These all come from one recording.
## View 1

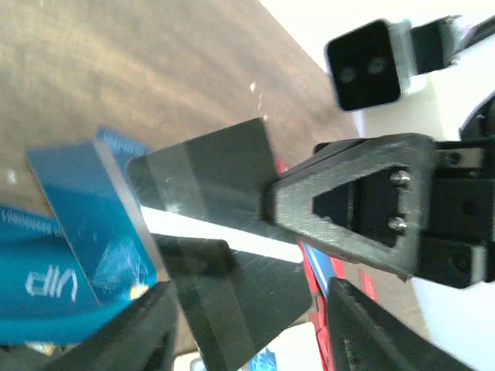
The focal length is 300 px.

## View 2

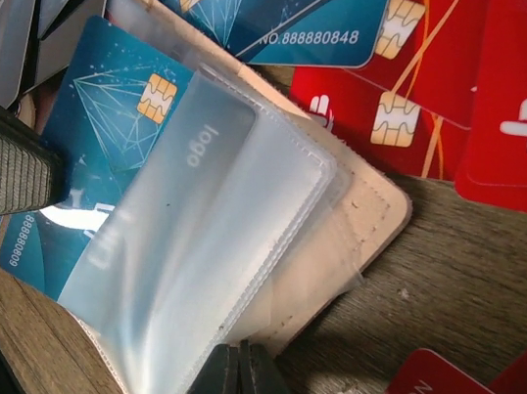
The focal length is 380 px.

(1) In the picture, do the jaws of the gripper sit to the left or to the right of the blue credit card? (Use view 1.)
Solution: Right.
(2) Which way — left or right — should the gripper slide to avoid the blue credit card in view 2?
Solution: Right.
